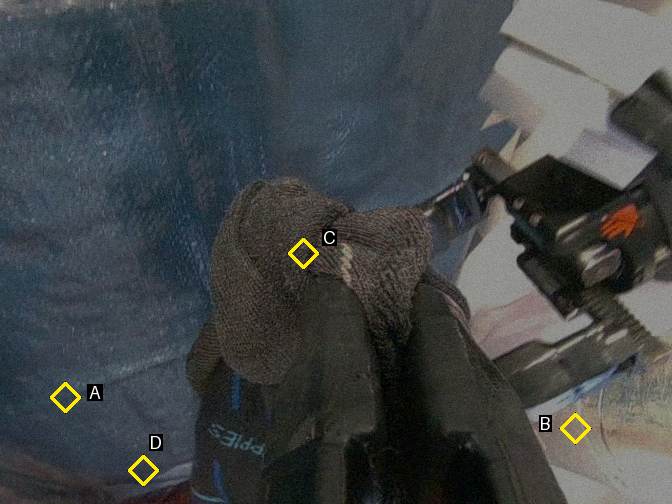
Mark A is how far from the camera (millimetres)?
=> 264 mm
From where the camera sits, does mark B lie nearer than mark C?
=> No
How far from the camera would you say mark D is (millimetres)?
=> 378 mm
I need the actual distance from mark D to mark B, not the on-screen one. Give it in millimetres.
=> 367 mm
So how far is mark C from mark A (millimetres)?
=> 253 mm
